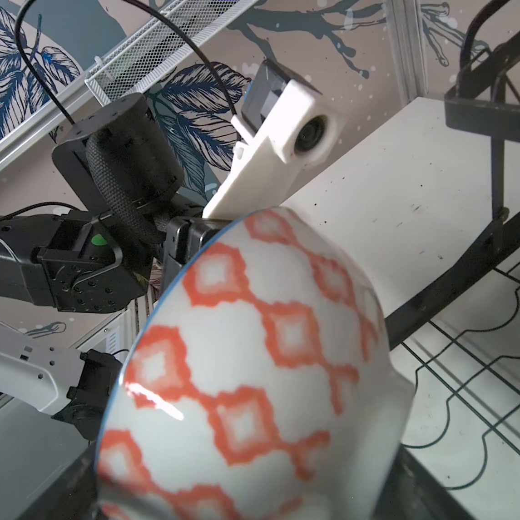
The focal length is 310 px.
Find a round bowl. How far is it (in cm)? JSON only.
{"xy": [261, 402], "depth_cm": 6.7}
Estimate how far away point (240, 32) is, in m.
0.541
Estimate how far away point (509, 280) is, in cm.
32.3
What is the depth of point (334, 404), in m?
0.072
